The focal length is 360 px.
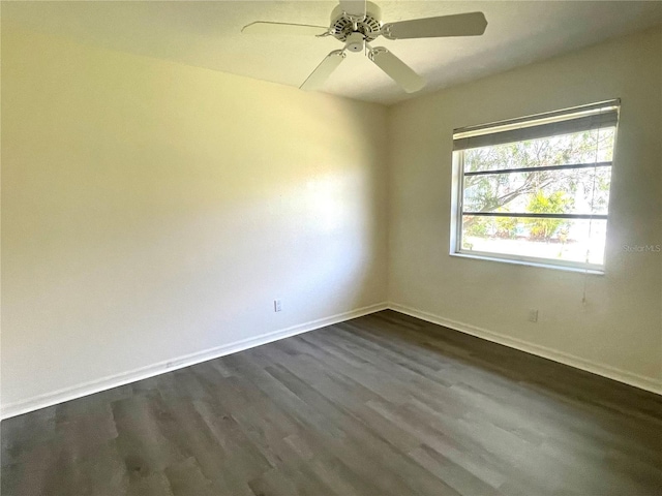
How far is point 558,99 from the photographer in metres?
2.82

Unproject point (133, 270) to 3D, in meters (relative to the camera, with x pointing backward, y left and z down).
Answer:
(-2.76, 1.51, 0.17)

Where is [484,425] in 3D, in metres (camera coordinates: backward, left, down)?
(-2.18, -0.93, 1.07)

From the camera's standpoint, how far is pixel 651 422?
2.17 metres

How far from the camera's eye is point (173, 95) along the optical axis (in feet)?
9.20

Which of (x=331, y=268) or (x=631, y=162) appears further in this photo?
(x=331, y=268)

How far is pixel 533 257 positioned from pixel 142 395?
11.0 feet

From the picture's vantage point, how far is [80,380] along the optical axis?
2.61m

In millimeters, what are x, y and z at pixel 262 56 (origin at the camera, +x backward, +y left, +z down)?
(-2668, 509, -1419)

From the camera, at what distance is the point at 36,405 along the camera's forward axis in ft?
8.07

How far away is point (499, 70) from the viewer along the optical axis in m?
3.07

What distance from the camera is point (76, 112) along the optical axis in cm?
245

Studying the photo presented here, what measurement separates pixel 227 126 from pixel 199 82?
39cm

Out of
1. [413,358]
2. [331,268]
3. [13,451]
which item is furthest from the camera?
[331,268]

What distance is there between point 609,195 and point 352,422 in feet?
7.95

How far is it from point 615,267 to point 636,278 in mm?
138

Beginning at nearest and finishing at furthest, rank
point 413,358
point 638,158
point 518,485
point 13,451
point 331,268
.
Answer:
point 518,485
point 13,451
point 638,158
point 413,358
point 331,268

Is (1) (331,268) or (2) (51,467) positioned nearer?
(2) (51,467)

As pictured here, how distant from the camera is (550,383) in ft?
8.63

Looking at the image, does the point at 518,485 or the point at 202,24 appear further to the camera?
the point at 202,24

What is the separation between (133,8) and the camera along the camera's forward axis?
2004 millimetres

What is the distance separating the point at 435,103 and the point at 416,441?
3122mm

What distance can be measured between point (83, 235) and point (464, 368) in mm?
3033
